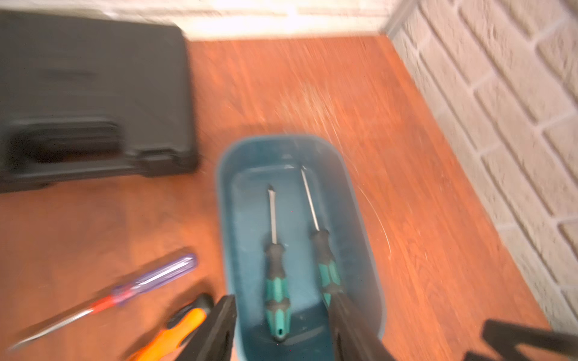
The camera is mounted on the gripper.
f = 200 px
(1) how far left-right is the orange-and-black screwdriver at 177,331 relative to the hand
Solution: Just about 11.1 centimeters to the left.
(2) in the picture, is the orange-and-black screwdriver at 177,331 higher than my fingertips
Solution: No.
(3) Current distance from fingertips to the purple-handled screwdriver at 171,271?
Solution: 19.7 centimeters, roughly.
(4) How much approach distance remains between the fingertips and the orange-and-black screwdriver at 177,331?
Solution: 5.9 centimeters.
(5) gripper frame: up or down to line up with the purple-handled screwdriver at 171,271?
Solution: Move down.
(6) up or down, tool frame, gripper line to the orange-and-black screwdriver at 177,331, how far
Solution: I'd say 13.3 centimeters down.
